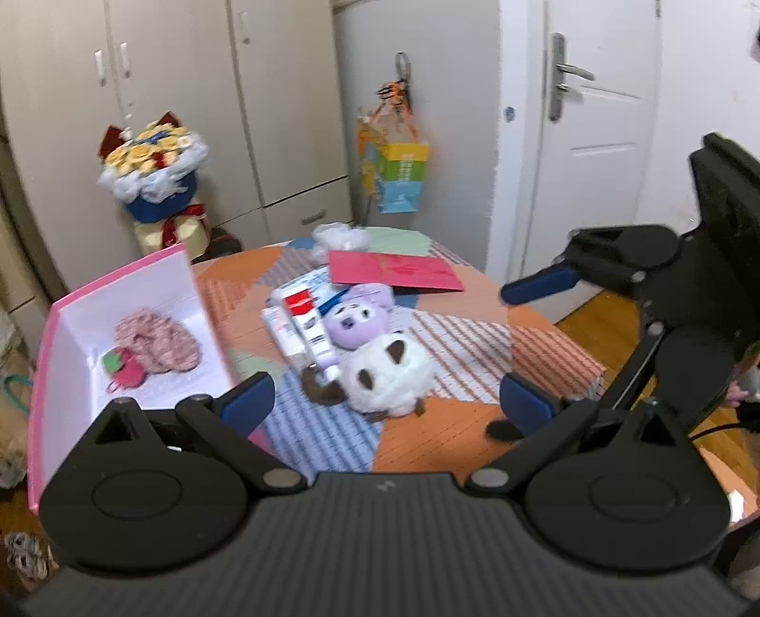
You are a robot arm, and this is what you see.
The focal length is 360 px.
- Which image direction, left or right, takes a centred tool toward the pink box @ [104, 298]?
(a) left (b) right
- a
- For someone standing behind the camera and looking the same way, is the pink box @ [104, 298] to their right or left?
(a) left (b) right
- a
